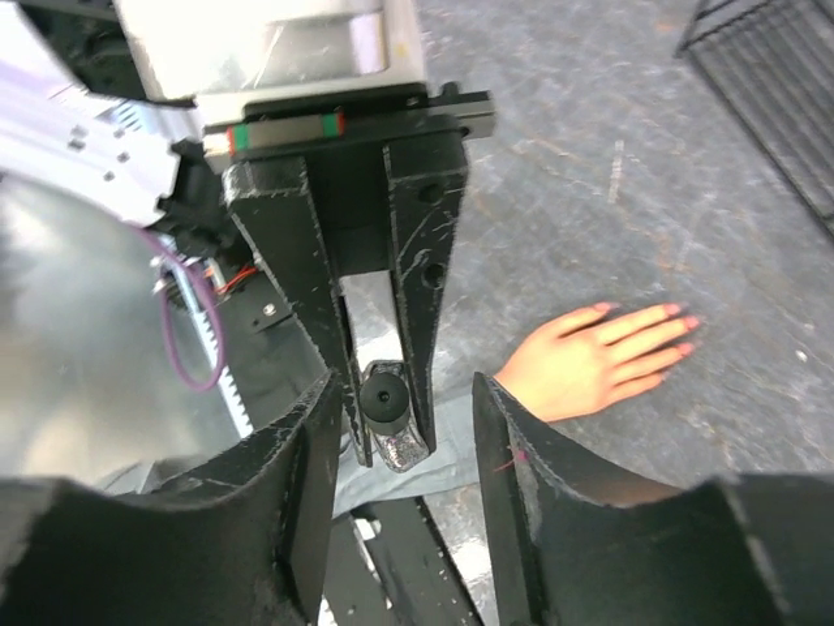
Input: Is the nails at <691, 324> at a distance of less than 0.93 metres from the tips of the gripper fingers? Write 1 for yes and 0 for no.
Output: 1
